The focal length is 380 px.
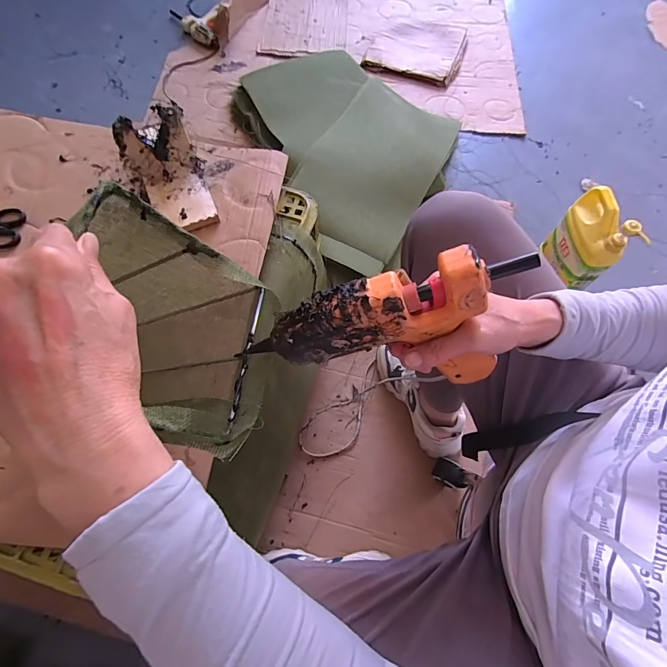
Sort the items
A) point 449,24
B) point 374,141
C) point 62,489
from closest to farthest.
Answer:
point 62,489 < point 374,141 < point 449,24

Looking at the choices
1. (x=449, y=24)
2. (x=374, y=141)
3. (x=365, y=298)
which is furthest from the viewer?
(x=449, y=24)

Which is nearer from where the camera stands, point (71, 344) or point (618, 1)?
point (71, 344)

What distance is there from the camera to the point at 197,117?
111.6cm

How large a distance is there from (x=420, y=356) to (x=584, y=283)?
69.4cm

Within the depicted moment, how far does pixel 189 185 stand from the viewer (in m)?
0.548

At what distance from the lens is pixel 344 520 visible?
690 mm

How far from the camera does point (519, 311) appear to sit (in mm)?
295

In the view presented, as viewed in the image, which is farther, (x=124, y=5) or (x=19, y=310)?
(x=124, y=5)

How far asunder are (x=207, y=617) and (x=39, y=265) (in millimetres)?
175

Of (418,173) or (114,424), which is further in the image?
(418,173)

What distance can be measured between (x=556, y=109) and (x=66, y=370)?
138.1 centimetres

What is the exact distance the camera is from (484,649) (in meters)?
0.302

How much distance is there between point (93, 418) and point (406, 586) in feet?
0.961

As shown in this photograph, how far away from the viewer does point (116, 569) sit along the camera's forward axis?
158 mm

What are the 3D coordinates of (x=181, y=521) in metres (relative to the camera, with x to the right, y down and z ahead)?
(-0.069, 0.085, 0.172)

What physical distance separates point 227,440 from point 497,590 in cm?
29.5

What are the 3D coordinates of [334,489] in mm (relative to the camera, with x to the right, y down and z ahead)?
(4, 297, 712)

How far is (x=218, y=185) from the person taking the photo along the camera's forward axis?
1.859 feet

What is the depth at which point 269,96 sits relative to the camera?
1007 mm

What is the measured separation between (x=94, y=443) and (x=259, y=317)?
17.0cm

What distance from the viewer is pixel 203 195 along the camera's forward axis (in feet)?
1.784

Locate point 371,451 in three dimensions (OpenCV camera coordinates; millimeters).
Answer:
(76, 234, 744)
